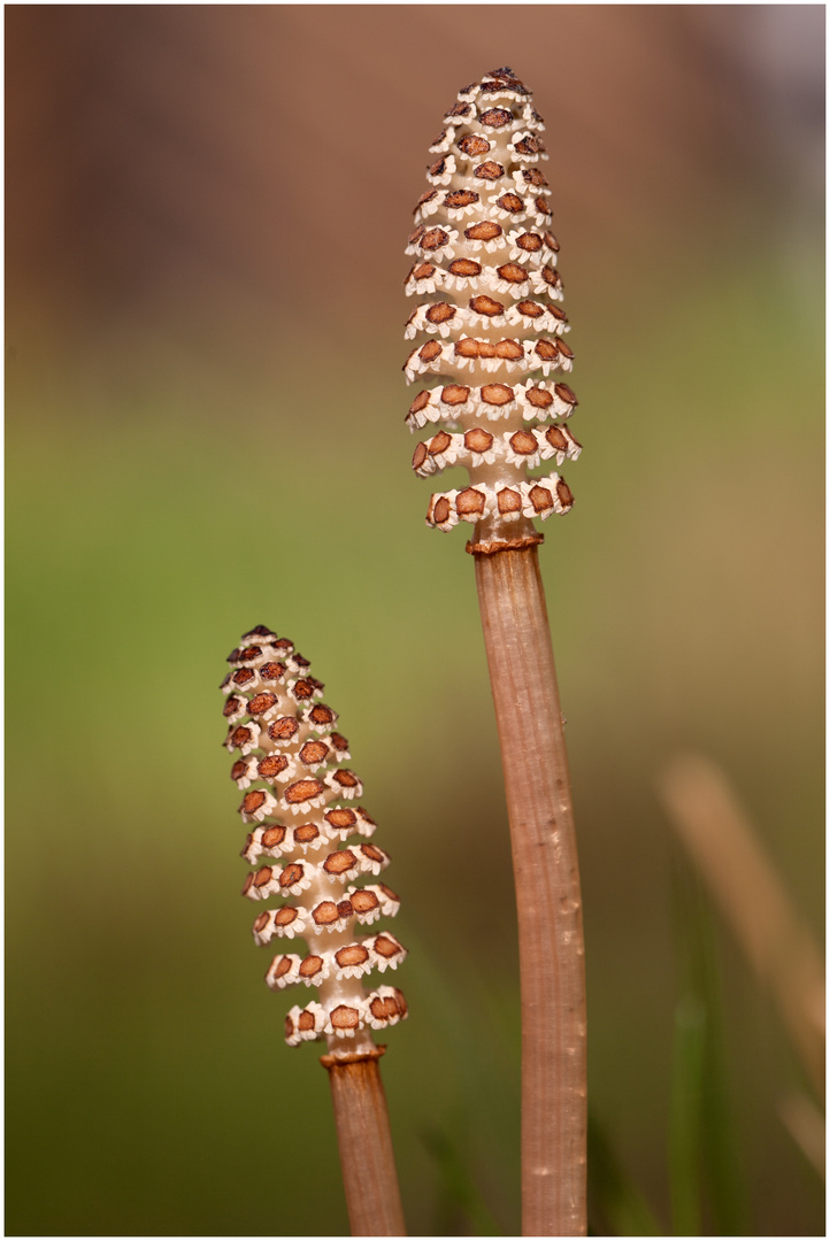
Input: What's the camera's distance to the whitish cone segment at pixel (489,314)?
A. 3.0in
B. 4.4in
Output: B. 4.4in
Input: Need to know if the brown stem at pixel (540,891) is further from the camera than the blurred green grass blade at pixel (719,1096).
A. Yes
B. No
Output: B. No
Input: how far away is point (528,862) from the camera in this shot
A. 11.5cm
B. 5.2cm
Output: A. 11.5cm
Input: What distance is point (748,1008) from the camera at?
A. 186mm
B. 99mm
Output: A. 186mm
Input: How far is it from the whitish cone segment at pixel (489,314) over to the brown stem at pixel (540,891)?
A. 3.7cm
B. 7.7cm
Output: A. 3.7cm
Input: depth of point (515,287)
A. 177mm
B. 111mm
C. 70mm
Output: B. 111mm
